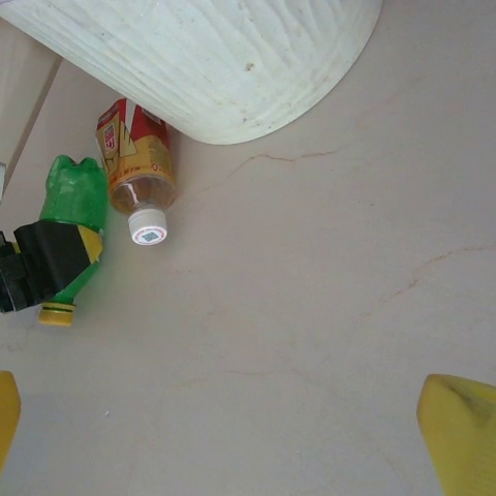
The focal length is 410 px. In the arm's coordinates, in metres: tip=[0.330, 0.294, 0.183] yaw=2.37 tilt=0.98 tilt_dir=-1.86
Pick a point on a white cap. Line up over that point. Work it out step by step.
White cap: at (147, 222)
Going straight down, the gripper lands at: (390, 399)
Offset right in the picture ~ -0.155 m
Offset up in the picture ~ 0.131 m
Picture right, in the arm's axes = (cos(yaw), sin(yaw)) = (cos(2.37), sin(2.37)) = (-0.717, 0.697)
Picture up, in the arm's axes = (-sin(yaw), cos(yaw)) = (-0.697, -0.717)
Move = offset right * picture right + offset up * picture up = -0.155 * (-0.717, 0.697) + 0.131 * (-0.697, -0.717) = (0.020, -0.202) m
Goal = tip + move = (0.330, 0.294) + (0.020, -0.202) = (0.350, 0.092) m
Distance to move = sqrt(0.020**2 + (-0.202)**2) = 0.203 m
Already lined up (within 0.02 m)? 0.203 >= 0.02, so no
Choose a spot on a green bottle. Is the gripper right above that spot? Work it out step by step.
Green bottle: at (75, 186)
Going straight down, the gripper lands at: (390, 399)
Offset right in the picture ~ -0.242 m
Offset up in the picture ~ 0.186 m
Picture right, in the arm's axes = (cos(yaw), sin(yaw)) = (cos(2.37), sin(2.37)) = (-0.717, 0.697)
Picture up, in the arm's axes = (-sin(yaw), cos(yaw)) = (-0.697, -0.717)
Move = offset right * picture right + offset up * picture up = -0.242 * (-0.717, 0.697) + 0.186 * (-0.697, -0.717) = (0.044, -0.302) m
Goal = tip + move = (0.330, 0.294) + (0.044, -0.302) = (0.374, -0.008) m
Distance to move = sqrt(0.044**2 + (-0.302)**2) = 0.305 m
Lined up (within 0.02 m)? 0.305 >= 0.02, so no
